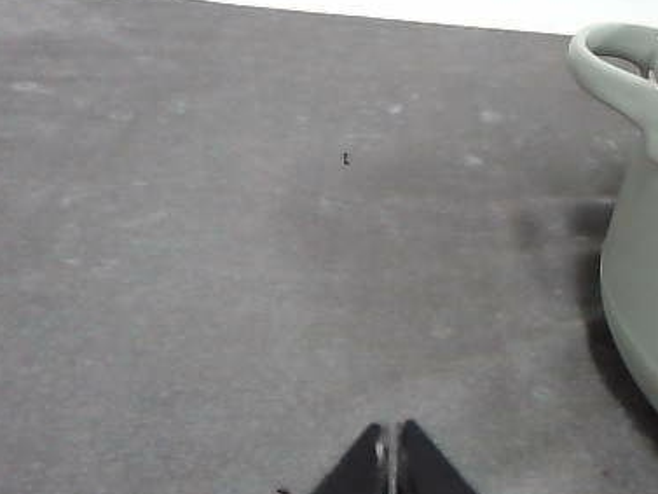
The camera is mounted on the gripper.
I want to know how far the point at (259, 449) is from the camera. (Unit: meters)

0.275

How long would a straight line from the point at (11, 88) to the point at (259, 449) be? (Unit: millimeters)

354

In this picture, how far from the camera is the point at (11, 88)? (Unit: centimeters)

53.0

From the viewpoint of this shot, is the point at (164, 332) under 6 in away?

no

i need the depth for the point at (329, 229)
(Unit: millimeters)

401

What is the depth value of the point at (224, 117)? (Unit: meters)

0.510

